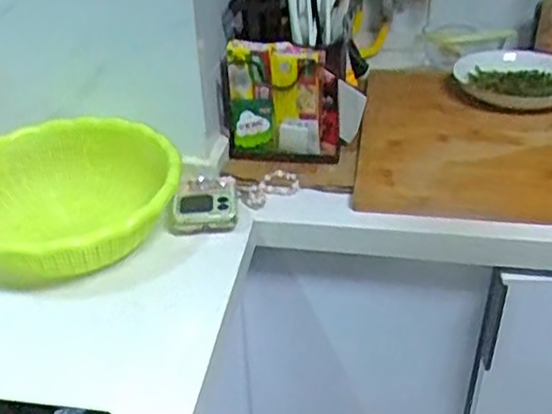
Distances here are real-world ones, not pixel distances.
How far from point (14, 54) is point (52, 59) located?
0.057 metres

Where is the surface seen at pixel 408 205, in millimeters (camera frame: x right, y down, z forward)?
(165, -2, 831)

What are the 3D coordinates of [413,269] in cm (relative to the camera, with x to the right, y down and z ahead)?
(17.3, 7.9, 84.1)

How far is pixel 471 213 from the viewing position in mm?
843

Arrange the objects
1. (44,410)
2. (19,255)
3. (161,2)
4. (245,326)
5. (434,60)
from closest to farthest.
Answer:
(44,410), (19,255), (161,2), (245,326), (434,60)

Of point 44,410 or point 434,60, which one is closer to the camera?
point 44,410

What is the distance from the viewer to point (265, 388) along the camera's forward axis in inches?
42.82

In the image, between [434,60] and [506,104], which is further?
[434,60]

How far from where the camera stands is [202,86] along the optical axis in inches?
33.97

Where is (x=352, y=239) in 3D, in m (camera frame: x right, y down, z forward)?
(0.094, 0.040, 0.813)

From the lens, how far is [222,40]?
87.6 centimetres

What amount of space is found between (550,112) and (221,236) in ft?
1.881

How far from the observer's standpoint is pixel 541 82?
3.681 ft

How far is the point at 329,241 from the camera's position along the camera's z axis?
823 mm

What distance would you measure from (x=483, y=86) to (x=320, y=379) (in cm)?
54.8

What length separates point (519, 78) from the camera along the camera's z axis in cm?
112.2

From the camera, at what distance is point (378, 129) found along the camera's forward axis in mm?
939

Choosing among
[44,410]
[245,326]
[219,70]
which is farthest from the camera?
[245,326]

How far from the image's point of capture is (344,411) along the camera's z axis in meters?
1.103

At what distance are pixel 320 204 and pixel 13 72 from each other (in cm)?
46.7

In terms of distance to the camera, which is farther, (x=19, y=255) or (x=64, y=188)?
(x=64, y=188)

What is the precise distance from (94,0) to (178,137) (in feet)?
0.674

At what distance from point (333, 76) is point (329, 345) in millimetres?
401
